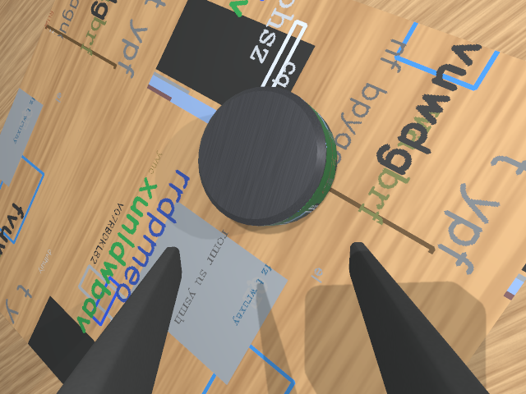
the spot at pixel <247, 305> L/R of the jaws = left
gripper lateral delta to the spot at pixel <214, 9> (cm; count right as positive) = -4
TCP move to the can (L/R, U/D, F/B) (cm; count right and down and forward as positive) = (0, 0, 11)
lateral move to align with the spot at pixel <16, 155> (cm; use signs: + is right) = -24
